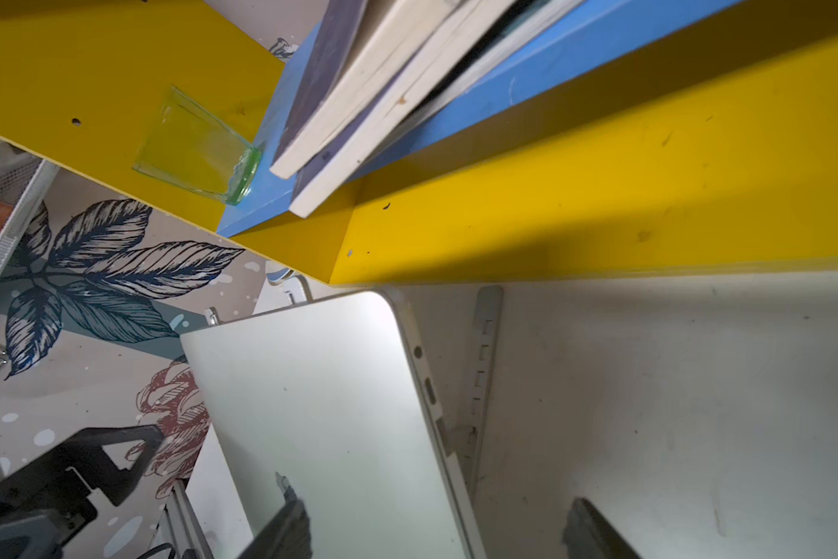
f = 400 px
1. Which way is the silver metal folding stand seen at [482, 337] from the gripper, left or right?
right
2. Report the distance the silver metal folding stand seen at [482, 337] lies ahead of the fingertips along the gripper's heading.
6.9 inches
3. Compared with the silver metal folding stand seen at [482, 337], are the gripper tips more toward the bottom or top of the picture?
bottom
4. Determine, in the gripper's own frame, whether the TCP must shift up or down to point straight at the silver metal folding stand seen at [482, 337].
down
